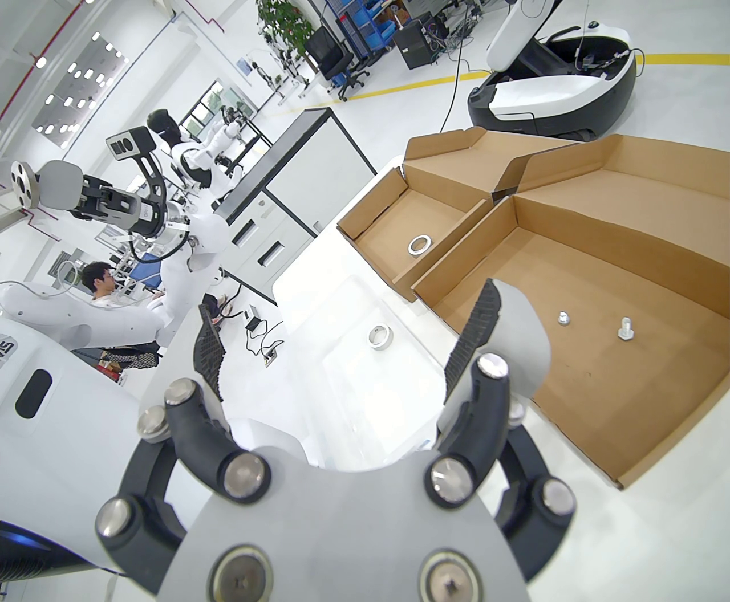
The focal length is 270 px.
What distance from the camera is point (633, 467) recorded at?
0.224 metres

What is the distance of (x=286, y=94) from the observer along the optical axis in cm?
446.2

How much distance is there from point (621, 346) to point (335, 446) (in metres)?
0.420

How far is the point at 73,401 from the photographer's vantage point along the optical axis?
0.323m

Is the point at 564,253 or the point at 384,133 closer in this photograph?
the point at 564,253

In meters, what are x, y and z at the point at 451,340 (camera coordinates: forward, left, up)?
(0.423, -0.156, -0.075)

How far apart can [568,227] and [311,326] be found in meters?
0.530

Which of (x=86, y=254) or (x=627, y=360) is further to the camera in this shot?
(x=86, y=254)

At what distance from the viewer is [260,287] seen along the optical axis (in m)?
1.147

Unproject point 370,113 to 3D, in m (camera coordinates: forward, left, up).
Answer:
(3.294, -0.239, 2.209)

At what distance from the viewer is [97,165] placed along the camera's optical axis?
4.984m

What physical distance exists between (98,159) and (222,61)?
2.975m

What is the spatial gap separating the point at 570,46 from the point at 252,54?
5309mm

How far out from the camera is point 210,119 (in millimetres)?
5046

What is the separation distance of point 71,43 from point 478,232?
22.907ft

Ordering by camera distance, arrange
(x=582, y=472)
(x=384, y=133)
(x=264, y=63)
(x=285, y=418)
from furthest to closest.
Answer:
(x=264, y=63)
(x=384, y=133)
(x=285, y=418)
(x=582, y=472)

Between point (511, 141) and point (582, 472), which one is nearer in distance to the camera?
point (582, 472)

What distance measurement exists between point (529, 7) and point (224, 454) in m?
1.685

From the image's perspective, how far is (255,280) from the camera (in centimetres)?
111.6

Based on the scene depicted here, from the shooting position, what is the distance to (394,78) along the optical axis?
3469 millimetres

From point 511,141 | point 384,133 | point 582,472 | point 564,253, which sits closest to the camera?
point 582,472

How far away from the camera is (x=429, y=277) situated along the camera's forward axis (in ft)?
1.431

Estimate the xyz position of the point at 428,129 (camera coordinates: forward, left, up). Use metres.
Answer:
(2.291, -0.662, 1.405)
